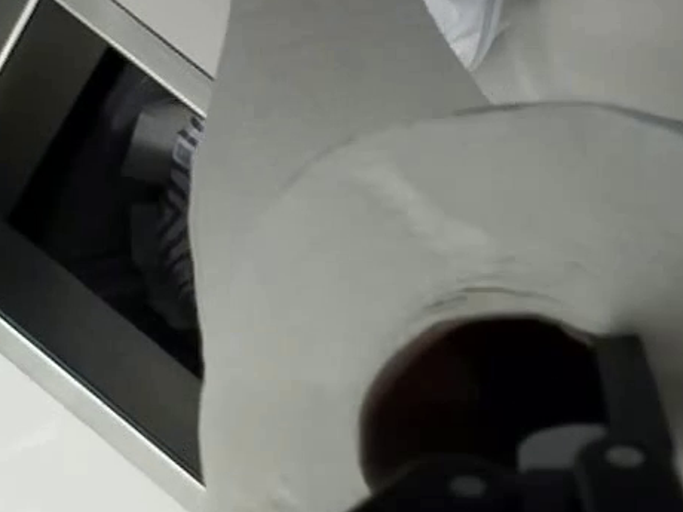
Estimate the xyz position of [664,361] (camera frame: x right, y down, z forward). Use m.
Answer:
(0.049, 0.016, 0.162)

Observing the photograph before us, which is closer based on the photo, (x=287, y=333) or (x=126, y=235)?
(x=287, y=333)

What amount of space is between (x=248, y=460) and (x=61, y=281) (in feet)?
1.602

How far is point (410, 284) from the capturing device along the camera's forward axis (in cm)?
16.7

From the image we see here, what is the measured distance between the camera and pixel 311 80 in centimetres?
23.1

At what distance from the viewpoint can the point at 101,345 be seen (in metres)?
0.618

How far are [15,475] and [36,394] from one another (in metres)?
0.048

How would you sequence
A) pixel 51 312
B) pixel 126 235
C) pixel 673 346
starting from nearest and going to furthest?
1. pixel 673 346
2. pixel 51 312
3. pixel 126 235

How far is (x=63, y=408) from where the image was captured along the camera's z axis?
0.586 m

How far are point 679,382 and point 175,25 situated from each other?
1.346 feet

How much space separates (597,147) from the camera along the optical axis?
0.522 ft

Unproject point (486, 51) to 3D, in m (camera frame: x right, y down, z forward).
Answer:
(0.062, -0.087, 0.461)

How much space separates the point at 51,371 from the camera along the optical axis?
58.6 centimetres

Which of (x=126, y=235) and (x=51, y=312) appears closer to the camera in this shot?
(x=51, y=312)

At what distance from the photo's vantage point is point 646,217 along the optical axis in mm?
159

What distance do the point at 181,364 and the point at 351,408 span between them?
1.586ft

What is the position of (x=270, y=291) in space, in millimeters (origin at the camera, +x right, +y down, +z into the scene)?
(-11, 6, 172)

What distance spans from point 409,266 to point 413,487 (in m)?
0.053

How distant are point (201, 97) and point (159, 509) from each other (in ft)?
0.690

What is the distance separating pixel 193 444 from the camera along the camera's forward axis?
583 mm

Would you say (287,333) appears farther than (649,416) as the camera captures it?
Yes

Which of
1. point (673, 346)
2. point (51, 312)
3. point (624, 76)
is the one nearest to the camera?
point (673, 346)

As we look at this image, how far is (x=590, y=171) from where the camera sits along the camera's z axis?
0.160 meters
